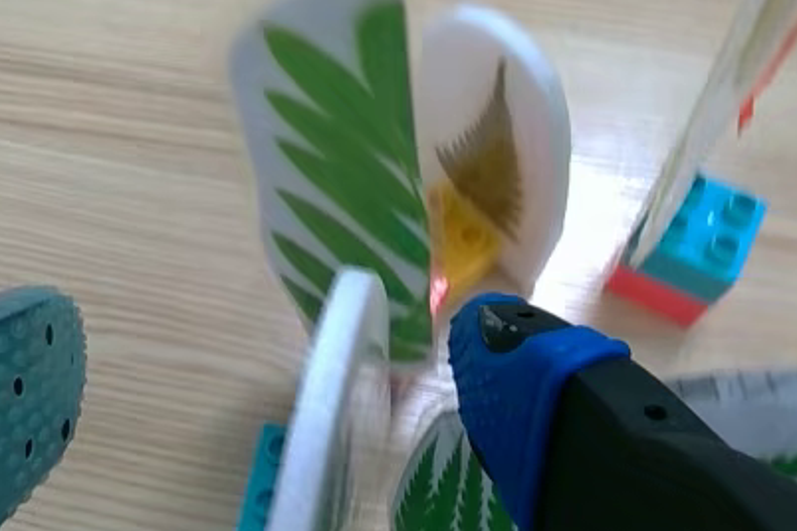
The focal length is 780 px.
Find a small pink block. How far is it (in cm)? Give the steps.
Pixel: (665, 300)
Edge pixels: (611, 275), (699, 317)
Apparent size = √((699 − 611)² + (317 − 275)²) = 98 px
True size ≈ 3.1 cm
Depth = focal length × true size / apparent size = 780 × 3.1 / 98 = 24.7 cm
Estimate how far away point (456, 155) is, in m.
0.24
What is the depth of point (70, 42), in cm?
32.6
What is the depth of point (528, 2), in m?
0.33
